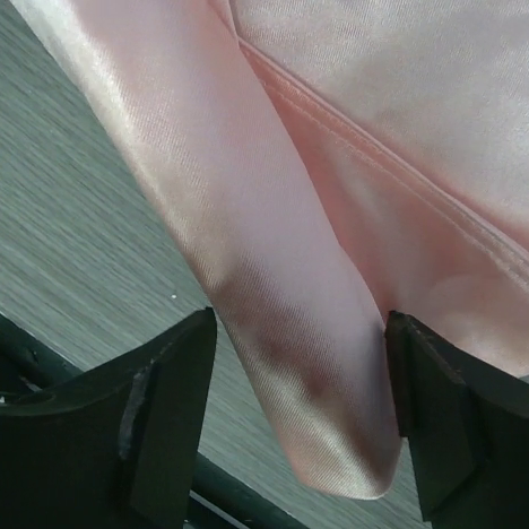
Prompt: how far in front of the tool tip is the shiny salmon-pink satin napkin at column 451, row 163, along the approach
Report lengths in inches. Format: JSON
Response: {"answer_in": 1.1}

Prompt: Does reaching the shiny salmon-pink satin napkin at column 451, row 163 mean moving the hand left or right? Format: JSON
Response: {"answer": "right"}

